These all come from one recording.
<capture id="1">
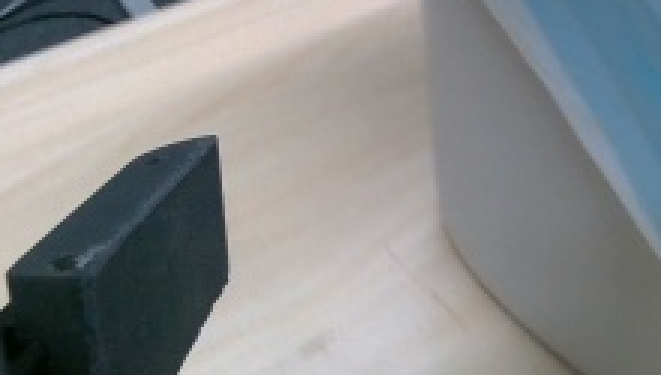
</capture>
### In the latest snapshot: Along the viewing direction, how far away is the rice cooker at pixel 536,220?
182 mm

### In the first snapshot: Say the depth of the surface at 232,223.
274 mm

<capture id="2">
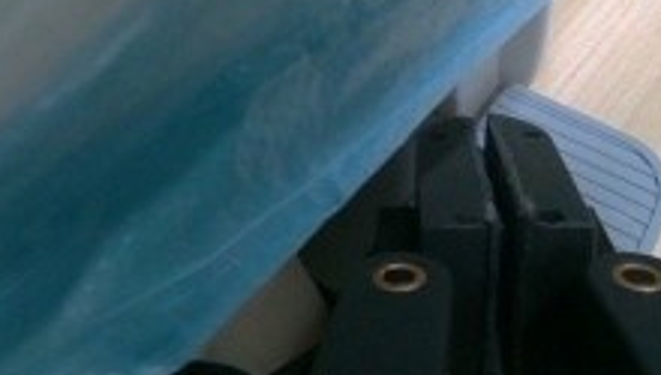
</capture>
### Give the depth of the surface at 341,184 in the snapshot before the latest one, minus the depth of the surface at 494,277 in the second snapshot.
205 mm

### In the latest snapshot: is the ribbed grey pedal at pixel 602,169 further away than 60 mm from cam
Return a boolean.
true

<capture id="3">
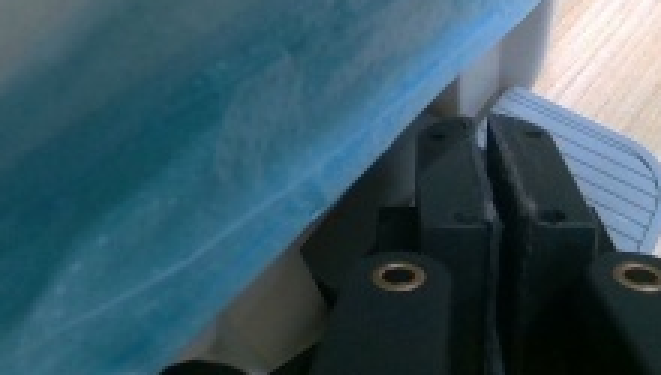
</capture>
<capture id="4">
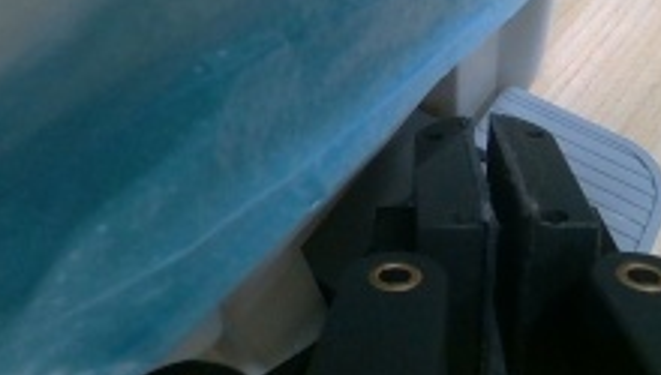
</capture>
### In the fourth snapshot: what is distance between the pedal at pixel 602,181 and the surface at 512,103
22 mm

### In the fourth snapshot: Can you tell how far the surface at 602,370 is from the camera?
62 mm

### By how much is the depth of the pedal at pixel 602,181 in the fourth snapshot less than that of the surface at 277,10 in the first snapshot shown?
278 mm

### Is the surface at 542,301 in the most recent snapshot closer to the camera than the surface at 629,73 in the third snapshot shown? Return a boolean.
true

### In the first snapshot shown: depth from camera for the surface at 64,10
1907 mm

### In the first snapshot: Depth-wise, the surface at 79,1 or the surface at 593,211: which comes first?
the surface at 593,211

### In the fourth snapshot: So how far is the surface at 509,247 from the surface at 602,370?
18 mm

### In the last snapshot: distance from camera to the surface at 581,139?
118 mm

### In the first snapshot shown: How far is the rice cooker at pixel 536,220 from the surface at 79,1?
1992 mm

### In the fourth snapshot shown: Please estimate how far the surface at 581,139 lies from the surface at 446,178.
49 mm

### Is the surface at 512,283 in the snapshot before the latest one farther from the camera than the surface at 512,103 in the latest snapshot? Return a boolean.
false

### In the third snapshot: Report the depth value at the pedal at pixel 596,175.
114 mm

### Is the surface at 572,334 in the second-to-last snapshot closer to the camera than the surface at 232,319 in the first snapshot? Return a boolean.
true

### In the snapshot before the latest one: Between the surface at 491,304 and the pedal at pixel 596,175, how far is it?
49 mm

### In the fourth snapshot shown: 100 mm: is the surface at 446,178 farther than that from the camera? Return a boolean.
false

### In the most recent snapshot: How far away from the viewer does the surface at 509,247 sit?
76 mm

